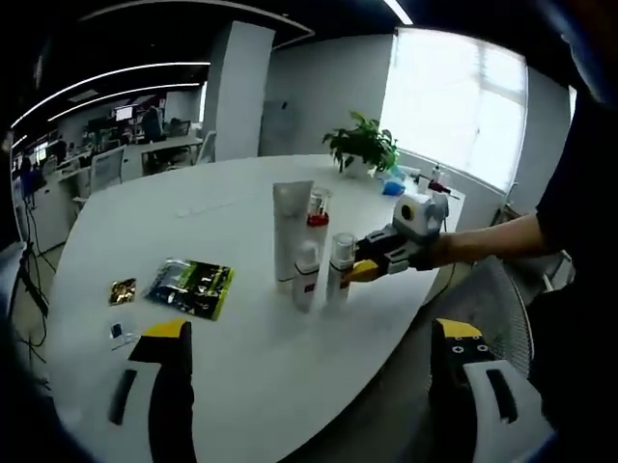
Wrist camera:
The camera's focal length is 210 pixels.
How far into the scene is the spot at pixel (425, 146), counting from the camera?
The depth is 1.98 m.

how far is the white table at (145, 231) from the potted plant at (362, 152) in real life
About 0.97 m, straight-line.

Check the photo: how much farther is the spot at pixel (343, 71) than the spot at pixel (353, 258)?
It's 1.94 m deeper.

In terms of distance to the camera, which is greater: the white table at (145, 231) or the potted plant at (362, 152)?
The potted plant is deeper.

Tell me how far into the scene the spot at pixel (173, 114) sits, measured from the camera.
Depth: 3.97 m.

